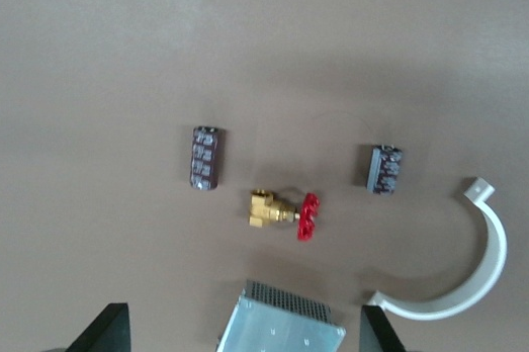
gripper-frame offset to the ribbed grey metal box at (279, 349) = Right: 22 mm, down: 164 mm, forward: 280 mm
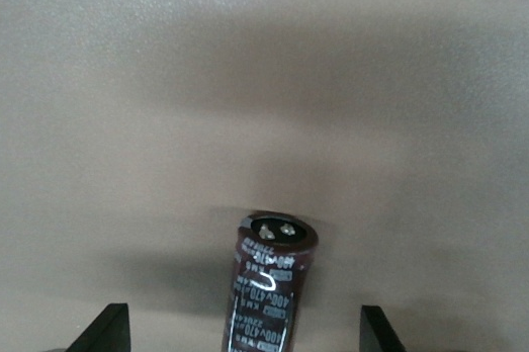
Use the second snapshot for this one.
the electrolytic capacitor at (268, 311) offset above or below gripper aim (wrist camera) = Up: 15 mm
